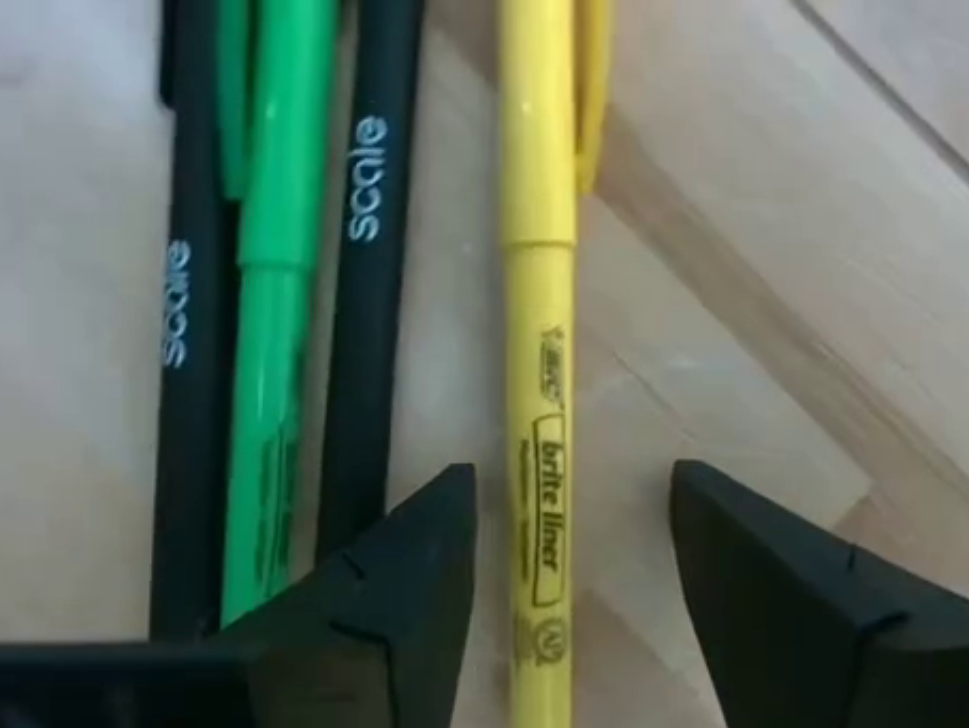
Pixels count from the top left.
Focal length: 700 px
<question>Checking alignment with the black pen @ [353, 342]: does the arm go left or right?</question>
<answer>left</answer>
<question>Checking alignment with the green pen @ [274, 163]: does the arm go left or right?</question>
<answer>left</answer>
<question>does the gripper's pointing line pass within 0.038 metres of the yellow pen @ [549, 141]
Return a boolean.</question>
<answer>False</answer>
